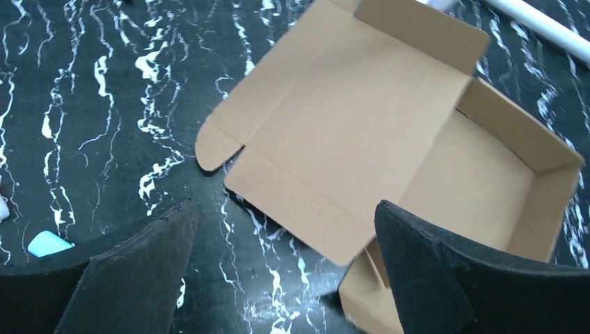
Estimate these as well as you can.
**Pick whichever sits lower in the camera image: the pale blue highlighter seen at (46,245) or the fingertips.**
The pale blue highlighter seen at (46,245)

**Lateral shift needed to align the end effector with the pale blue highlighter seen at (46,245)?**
Left: 23.6 centimeters

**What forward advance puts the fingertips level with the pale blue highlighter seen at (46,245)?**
4.7 centimeters

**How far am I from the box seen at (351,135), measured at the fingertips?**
23.1 centimeters

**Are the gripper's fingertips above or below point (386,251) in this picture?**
Above

